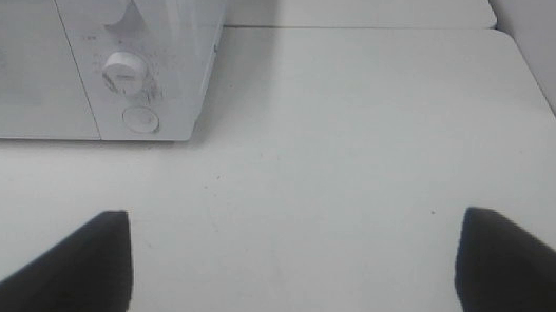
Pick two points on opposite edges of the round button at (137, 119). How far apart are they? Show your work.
Actual size: about 3.4 cm
Edges: (123, 119), (158, 119)
Size in pixels = 158 - 123 = 35 px
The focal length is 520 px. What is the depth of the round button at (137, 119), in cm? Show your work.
Depth = focal length * actual size / size in pixels = 520 * 3.4 / 35 = 50.5 cm
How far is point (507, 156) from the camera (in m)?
0.55
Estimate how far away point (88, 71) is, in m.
0.48
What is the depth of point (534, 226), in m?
0.48
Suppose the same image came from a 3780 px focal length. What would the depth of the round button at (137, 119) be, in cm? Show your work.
Depth = focal length * actual size / size in pixels = 3780 * 3.4 / 35 = 367.2 cm
